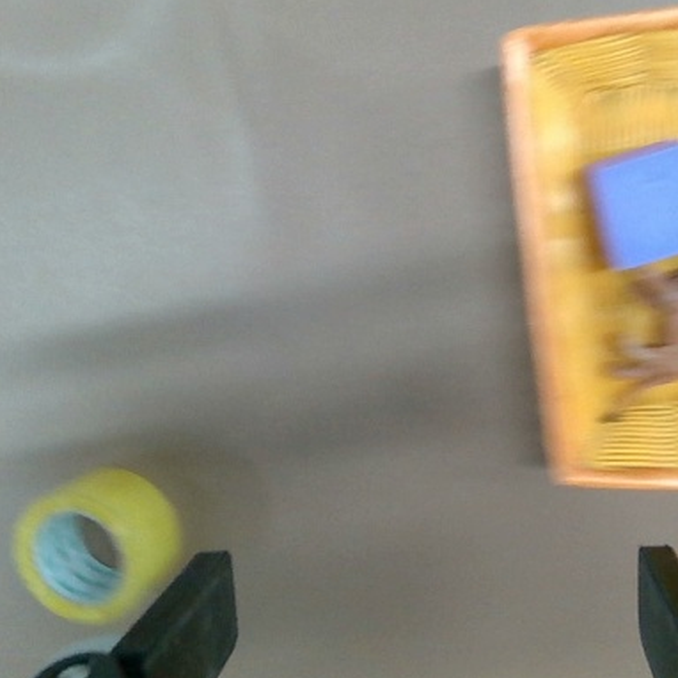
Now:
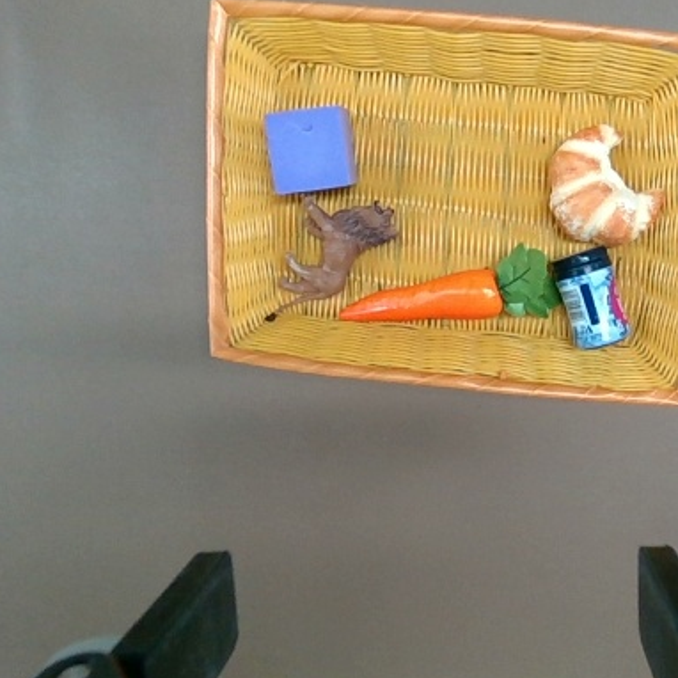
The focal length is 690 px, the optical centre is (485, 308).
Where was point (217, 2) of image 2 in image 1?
[518, 36]
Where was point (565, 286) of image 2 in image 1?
out of view
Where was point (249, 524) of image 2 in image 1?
[600, 656]
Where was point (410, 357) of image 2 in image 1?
out of view
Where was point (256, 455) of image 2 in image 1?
[599, 575]
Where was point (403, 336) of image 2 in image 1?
out of view
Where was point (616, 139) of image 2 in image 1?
out of view
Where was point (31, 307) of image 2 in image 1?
[308, 436]
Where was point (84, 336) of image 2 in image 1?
[373, 461]
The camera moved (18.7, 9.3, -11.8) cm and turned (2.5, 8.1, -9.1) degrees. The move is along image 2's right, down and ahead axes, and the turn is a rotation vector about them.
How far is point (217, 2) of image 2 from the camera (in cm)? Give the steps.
Match in image 1: (518, 36)
Lens distortion: small
Without the rotation = (518, 36) rotated by (-2.5, -8.1, 9.1) degrees = (461, 71)
Shift in x = 461 - 217 = 244 px
Pixels from centre = 461 - 485 = -24 px
Depth = (focal length * move right - pixels from centre * move ahead) / shift = (690 * 18.7 - (-24) * (-11.8)) / 244 = (12903 - 283.2) / 244 = 12619.8 / 244 = 51.7 cm
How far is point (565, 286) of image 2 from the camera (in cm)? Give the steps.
Match in image 1: out of view, so can't triangulate
Depth ≈ 55.9 cm
